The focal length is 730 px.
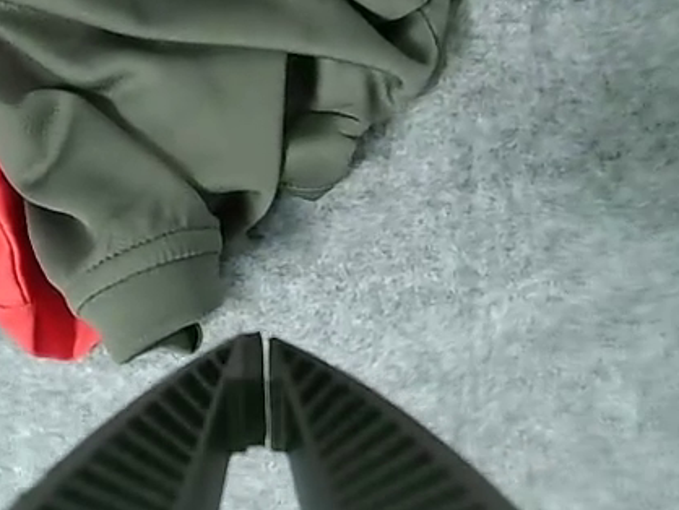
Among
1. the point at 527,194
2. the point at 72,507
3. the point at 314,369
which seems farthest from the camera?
the point at 527,194

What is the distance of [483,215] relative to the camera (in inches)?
9.66

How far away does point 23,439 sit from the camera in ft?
0.969

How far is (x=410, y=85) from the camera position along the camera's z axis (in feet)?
0.713

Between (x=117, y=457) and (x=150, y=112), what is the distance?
13.3cm

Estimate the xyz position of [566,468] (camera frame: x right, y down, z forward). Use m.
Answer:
(0.072, 0.068, 0.240)

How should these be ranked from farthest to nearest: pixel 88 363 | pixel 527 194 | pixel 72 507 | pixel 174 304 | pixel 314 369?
1. pixel 88 363
2. pixel 527 194
3. pixel 174 304
4. pixel 314 369
5. pixel 72 507

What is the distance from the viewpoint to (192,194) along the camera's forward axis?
0.680ft

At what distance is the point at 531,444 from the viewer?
243 mm

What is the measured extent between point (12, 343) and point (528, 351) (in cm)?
20.2

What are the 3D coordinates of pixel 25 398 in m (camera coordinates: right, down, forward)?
(-0.127, 0.058, 0.295)

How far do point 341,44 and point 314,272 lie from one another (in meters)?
0.085

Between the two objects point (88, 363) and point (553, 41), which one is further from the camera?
point (88, 363)

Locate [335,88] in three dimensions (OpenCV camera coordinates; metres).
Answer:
(-0.001, -0.052, 0.226)

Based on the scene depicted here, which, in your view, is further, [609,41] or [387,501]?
[609,41]

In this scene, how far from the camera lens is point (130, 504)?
0.090 meters

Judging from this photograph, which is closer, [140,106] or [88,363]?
[140,106]

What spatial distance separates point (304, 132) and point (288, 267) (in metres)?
0.059

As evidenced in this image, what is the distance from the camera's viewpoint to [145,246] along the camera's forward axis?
196 mm

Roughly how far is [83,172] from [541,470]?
170 millimetres

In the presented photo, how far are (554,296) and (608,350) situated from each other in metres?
0.023

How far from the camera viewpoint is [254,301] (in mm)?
267

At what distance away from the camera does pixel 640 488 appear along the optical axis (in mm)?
235
